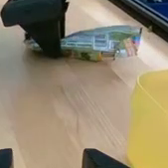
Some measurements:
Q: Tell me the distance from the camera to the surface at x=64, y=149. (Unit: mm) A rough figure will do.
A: 267 millimeters
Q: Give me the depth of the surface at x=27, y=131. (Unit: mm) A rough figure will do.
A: 280 millimeters
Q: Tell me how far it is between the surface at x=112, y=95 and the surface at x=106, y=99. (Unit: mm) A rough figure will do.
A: 12 millimeters
